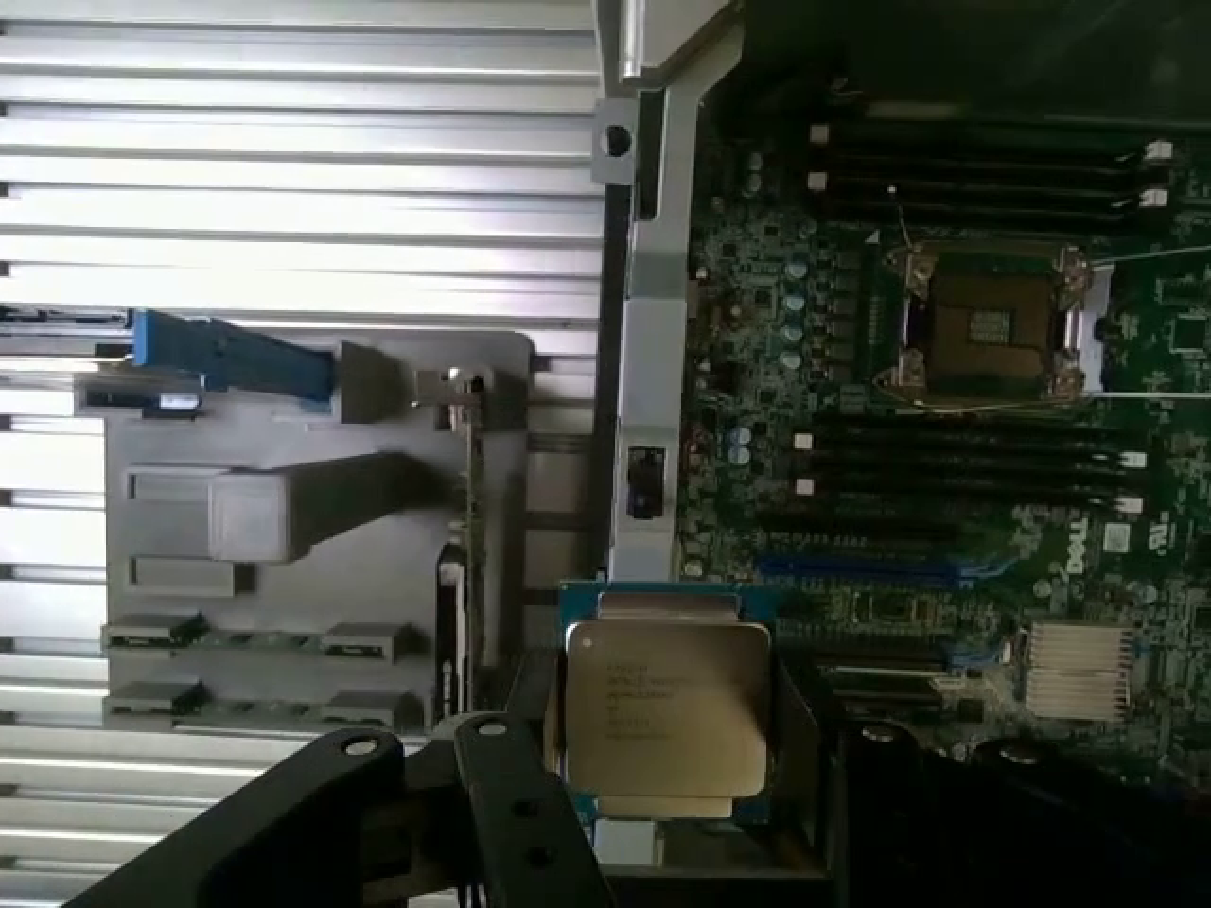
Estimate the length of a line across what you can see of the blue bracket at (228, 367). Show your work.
Actual size ≈ 2.3 cm
Edge pixels: (223, 391), (239, 329)
Size in the image = sqrt((239 - 223)^2 + (391 - 329)^2) = 64 px
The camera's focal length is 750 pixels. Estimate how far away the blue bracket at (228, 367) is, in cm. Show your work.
Distance from the camera = focal length * actual size / size in the image = 750 * 2.3 / 64 = 27.0 cm
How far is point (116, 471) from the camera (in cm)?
37.9
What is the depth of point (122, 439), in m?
0.378
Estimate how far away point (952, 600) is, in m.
0.353
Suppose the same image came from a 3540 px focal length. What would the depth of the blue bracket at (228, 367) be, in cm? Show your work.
Distance from the camera = focal length * actual size / size in the image = 3540 * 2.3 / 64 = 127.2 cm
